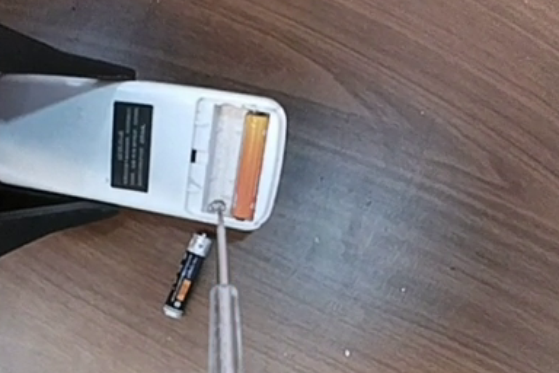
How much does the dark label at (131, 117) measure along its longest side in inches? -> 1.4 inches
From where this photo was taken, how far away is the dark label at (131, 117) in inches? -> 7.5 inches
